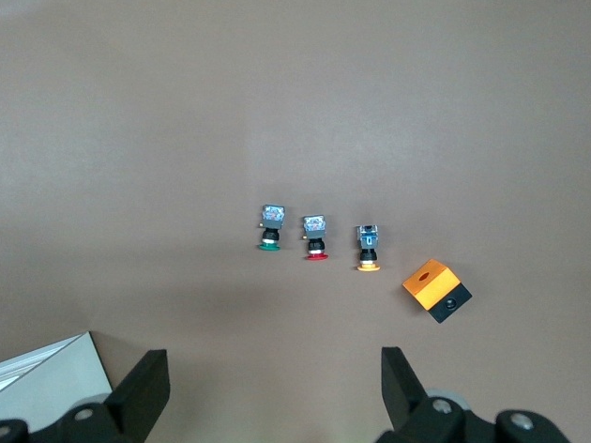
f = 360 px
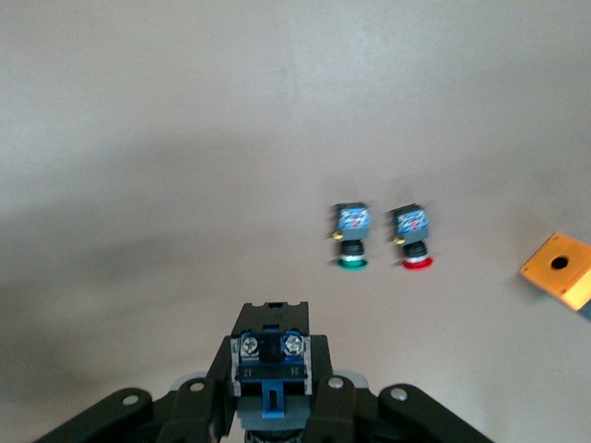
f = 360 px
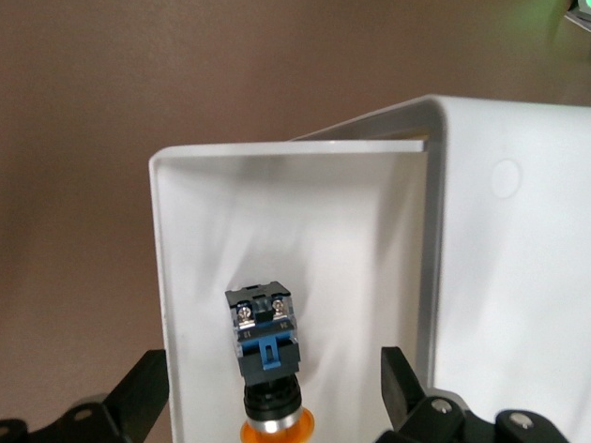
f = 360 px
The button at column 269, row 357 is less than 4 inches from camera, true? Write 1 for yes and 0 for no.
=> 0
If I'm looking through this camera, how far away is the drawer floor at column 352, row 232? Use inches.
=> 7.9 inches.
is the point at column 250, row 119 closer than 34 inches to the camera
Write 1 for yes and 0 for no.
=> 1
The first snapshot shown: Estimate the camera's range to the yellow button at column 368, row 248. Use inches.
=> 24.7 inches.
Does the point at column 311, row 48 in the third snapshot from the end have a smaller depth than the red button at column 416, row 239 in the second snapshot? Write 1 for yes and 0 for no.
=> 0
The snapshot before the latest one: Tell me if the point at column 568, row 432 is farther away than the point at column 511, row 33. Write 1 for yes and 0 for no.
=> 1
